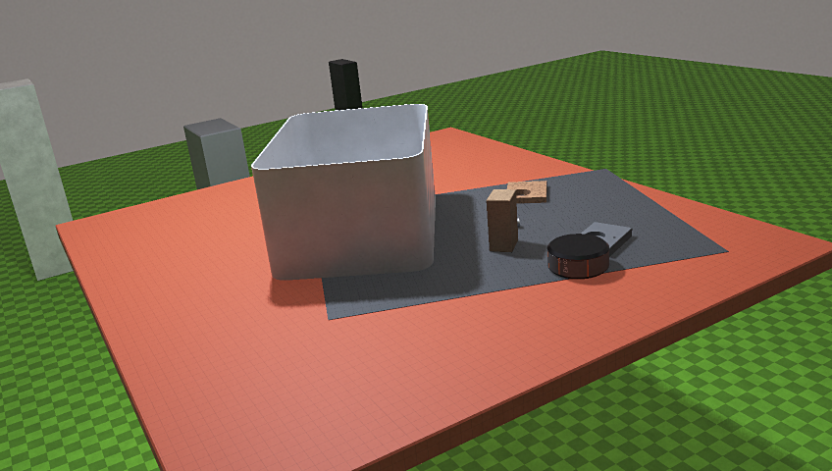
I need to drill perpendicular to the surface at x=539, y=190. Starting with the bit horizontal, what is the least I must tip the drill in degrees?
approximately 90 degrees
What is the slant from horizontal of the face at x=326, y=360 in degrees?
approximately 0 degrees
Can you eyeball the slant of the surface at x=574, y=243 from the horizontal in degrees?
approximately 0 degrees
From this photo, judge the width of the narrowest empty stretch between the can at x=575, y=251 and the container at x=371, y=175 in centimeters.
approximately 16.9 centimetres
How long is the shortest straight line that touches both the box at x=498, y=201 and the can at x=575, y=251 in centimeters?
approximately 6.7 centimetres
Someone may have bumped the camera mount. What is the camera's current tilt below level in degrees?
approximately 22 degrees
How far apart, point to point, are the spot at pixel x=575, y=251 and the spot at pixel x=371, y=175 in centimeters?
approximately 29.9 centimetres
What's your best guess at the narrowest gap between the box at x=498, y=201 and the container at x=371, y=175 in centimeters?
approximately 8.5 centimetres
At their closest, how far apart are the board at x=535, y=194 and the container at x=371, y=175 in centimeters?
approximately 12.4 centimetres
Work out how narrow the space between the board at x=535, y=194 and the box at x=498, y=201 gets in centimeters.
approximately 15.7 centimetres
